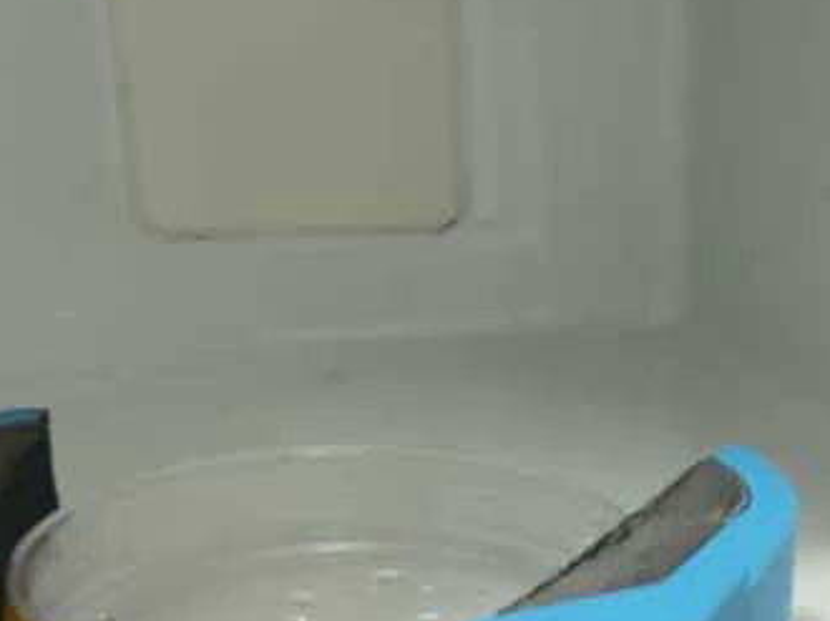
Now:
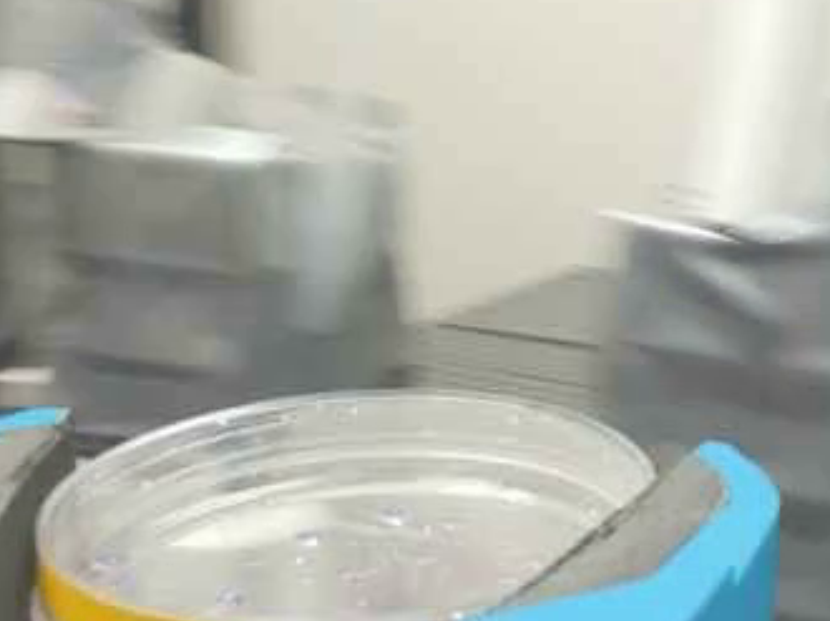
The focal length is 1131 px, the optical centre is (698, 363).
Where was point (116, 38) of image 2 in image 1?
out of view
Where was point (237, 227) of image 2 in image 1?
out of view
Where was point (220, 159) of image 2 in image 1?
out of view
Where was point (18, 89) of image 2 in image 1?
out of view
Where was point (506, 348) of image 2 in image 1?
out of view
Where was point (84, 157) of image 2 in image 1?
out of view
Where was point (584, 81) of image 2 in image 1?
out of view
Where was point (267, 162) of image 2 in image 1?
out of view
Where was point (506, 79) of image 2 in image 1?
out of view
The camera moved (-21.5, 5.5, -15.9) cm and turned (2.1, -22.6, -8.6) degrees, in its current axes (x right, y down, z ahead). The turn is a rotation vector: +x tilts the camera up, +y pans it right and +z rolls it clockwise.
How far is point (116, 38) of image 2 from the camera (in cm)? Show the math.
Same point in image 1: out of view, so can't triangulate
Depth ~ 41.8 cm
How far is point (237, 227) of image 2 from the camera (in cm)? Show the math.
Same point in image 1: out of view, so can't triangulate
Depth ~ 41.0 cm
